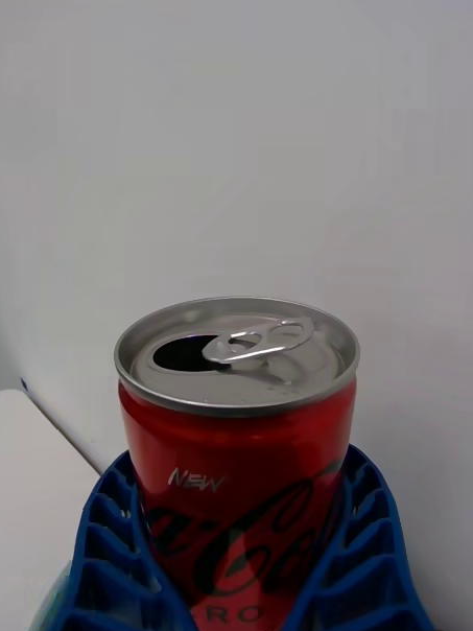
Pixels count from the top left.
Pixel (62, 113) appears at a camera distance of 0.312 m.
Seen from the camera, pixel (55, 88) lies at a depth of 0.307 m.
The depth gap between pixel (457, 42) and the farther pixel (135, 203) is 0.154 m.
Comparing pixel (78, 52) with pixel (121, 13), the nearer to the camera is pixel (121, 13).
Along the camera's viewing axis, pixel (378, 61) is 0.143 m out.
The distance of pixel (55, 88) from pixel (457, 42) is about 0.288 m.
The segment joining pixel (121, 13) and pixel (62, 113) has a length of 0.109 m.
